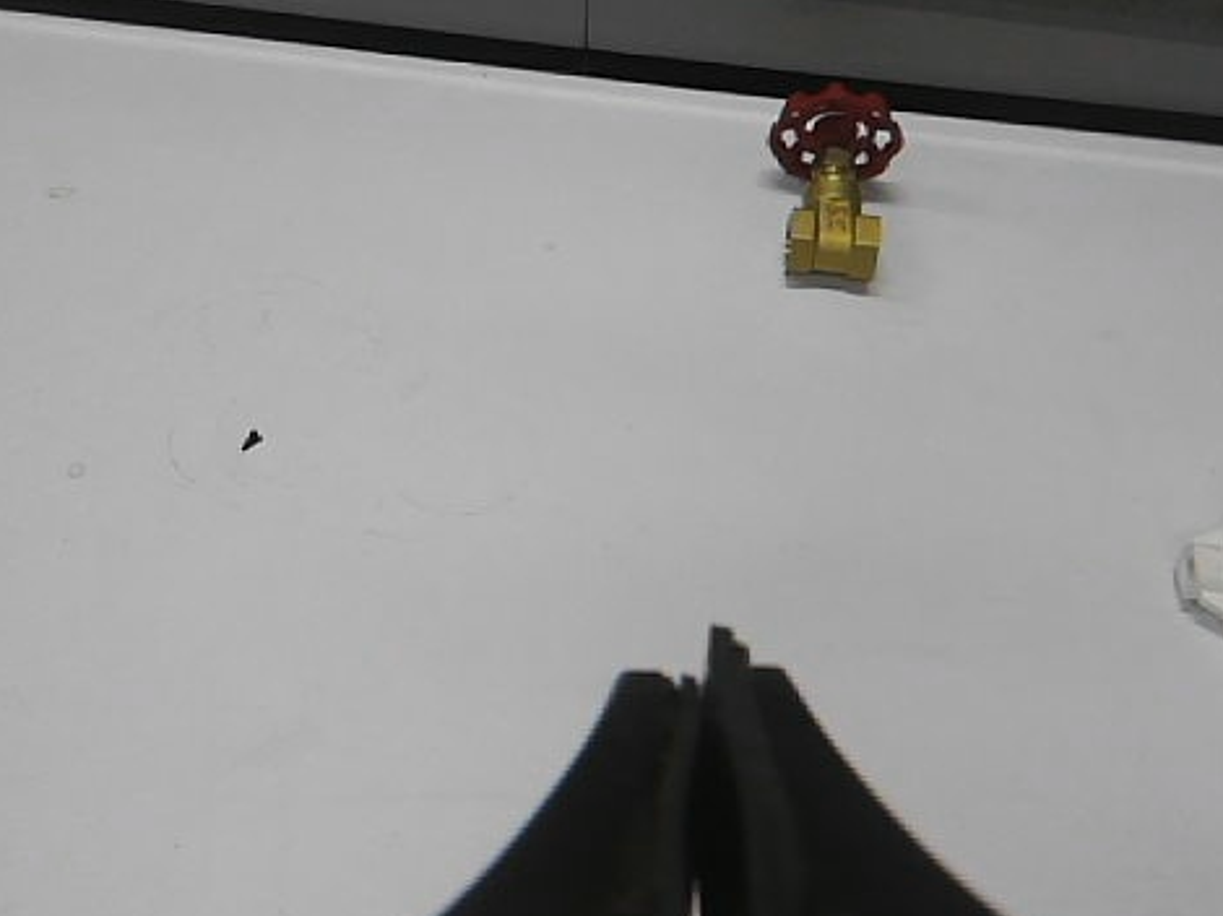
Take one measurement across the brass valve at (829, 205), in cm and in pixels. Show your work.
Actual size ≈ 7.1 cm
Edges: (824, 271), (841, 85)
Apparent size = √((841 - 824)² + (271 - 85)²) = 187 px
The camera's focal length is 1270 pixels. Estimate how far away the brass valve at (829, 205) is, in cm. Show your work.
Distance from the camera = focal length · actual size / apparent size = 1270 · 7.1 / 187 = 48.2 cm
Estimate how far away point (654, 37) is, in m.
0.552
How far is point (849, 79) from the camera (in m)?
0.566
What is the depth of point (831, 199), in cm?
47.9
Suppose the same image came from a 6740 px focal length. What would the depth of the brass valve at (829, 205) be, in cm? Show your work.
Distance from the camera = focal length · actual size / apparent size = 6740 · 7.1 / 187 = 255.9 cm
